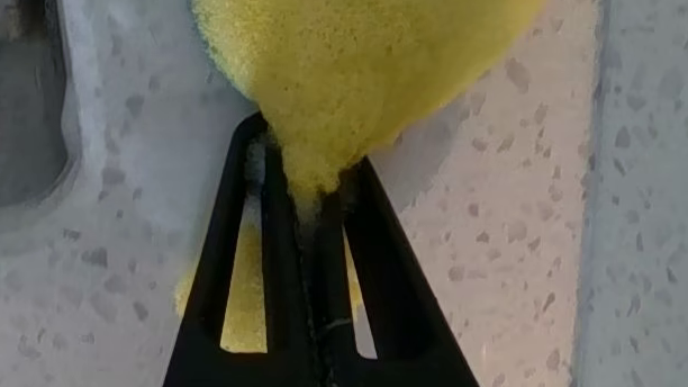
**Question:** which one closer to camera, the point at 90,206 or the point at 539,163?
A) the point at 539,163 B) the point at 90,206
**Answer:** B

**Question:** which one closer to camera, the point at 550,338 or the point at 123,2?
A) the point at 550,338 B) the point at 123,2
**Answer:** B

**Question:** which one closer to camera, the point at 55,300 or the point at 589,333?
A) the point at 589,333 B) the point at 55,300
**Answer:** B

**Question:** Tell me the distance from the viewpoint to the point at 6,269.
A) 12.8cm B) 26.3cm
**Answer:** A

**Question:** The point at 539,163 to the point at 90,206, how far?
A) 9.0cm B) 5.5cm
**Answer:** A

**Question:** I'm wondering how far the point at 55,300 is from the point at 550,338.
A) 21.7cm B) 10.7cm
**Answer:** B

